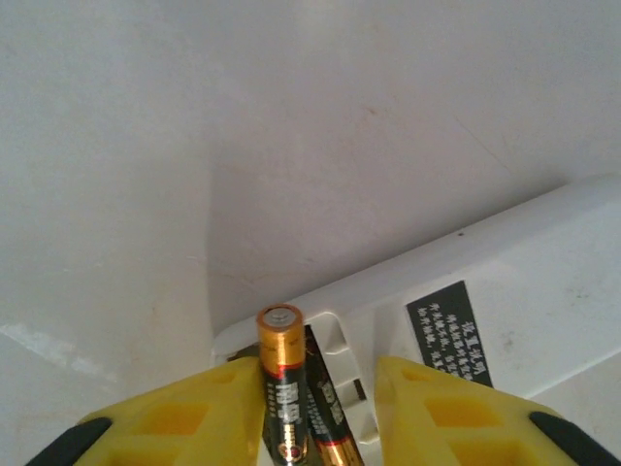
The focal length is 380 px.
Query: Estimate how far from the lens the spot at (175, 150) is.
a. 7.5 inches
b. 15.4 inches
c. 3.7 inches
d. 1.8 inches
Result: c
Query: Roughly how far is the spot at (396, 94) from the spot at (551, 378) in the actual scene?
a. 3.7 inches
b. 6.0 inches
Result: a
Query: Give the depth of the spot at (551, 378) relative to the camera.
a. 8.2 inches
b. 4.4 inches
Result: b
Query: What is the depth value of the spot at (396, 94)?
a. 32.2 inches
b. 4.2 inches
c. 8.3 inches
d. 16.4 inches
Result: b
Query: Distance of the spot at (333, 246) relative to the spot at (259, 172)?
a. 3.4 inches
b. 1.1 inches
c. 2.0 inches
d. 0.7 inches
Result: b
Query: Please tell me the depth of the spot at (333, 246) as seen from the camera.
a. 8.7 inches
b. 4.2 inches
c. 18.0 inches
d. 37.0 inches
Result: b
Query: Can you measure the spot at (175, 150) to the spot at (400, 106)?
a. 2.5 inches
b. 1.5 inches
Result: a
